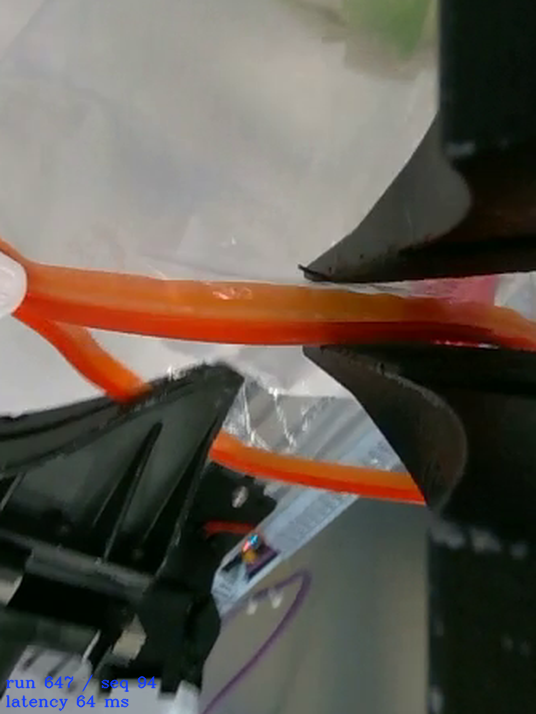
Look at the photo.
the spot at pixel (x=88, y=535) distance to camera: 22 centimetres
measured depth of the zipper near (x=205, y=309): 13 centimetres
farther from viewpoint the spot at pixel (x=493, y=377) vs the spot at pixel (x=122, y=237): The spot at pixel (x=122, y=237)
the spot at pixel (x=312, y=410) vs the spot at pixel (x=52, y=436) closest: The spot at pixel (x=52, y=436)
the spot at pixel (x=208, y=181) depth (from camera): 41 centimetres
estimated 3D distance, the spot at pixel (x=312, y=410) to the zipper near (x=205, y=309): 39 centimetres
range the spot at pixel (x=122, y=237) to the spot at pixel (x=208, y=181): 8 centimetres
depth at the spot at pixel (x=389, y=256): 10 centimetres
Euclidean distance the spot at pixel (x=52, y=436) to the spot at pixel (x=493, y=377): 17 centimetres
